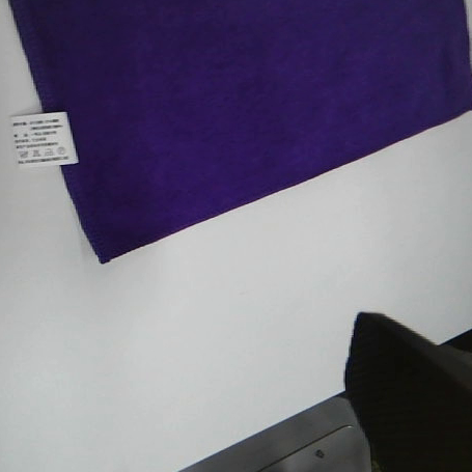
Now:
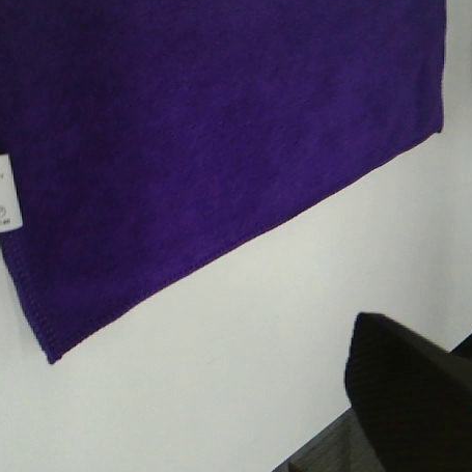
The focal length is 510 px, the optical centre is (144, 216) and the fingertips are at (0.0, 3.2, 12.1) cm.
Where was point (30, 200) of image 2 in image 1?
[83, 147]
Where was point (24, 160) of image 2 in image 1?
[77, 116]
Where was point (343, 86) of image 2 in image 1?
[357, 67]
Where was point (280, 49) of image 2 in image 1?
[289, 37]
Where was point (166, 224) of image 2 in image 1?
[193, 173]
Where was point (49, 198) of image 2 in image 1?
[97, 146]
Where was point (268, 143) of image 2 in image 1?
[284, 114]
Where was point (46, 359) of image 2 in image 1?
[98, 260]
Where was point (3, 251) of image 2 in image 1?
[65, 178]
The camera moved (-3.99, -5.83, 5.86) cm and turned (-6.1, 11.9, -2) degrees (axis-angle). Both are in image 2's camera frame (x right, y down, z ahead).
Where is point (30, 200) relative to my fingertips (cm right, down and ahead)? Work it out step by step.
In image 1: (83, 147)
Lens distortion: small
With the camera's turn undone = (83, 147) rotated by (6.1, -11.9, 2) degrees = (-28, 82)
Shift in y = 82 - 200 = -118 px
Pixels from centre = 82 - 216 = -134 px
Depth = (focal length * move down - pixels from centre * move ahead) / shift = (510 * (-5.83) - (-134) * 5.86) / (-118) = (-2973.3 - (-785.24)) / (-118) = -2188.06 / (-118) = 18.5 cm
Right of the camera = (x - centre x) * depth / focal length = (30 - 144) * 18.5 / 510 = -4.1 cm
Down from the camera = (y - centre y) * depth / focal length = (200 - 216) * 18.5 / 510 = -0.6 cm
Offset = (right, down, depth) - fingertips = (-4.1, -0.6, 18.5) - (0.0, 3.2, 12.1) = (-4.1, -3.8, 6.4) cm
Between the fingers? no
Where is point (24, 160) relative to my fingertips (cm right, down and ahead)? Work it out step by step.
In image 1: (77, 116)
Lens distortion: small
With the camera's turn undone = (77, 116) rotated by (6.1, -11.9, 2) degrees = (-34, 47)
Shift in y = 47 - 160 = -113 px
Pixels from centre = 47 - 216 = -169 px
Depth = (focal length * move down - pixels from centre * move ahead) / shift = (510 * (-5.83) - (-169) * 5.86) / (-113) = (-2973.3 - (-990.34)) / (-113) = -1982.96 / (-113) = 17.5 cm
Right of the camera = (x - centre x) * depth / focal length = (24 - 144) * 17.5 / 510 = -4.1 cm
Down from the camera = (y - centre y) * depth / focal length = (160 - 216) * 17.5 / 510 = -1.9 cm
Offset = (right, down, depth) - fingertips = (-4.1, -1.9, 17.5) - (0.0, 3.2, 12.1) = (-4.1, -5.1, 5.4) cm
Between the fingers? no
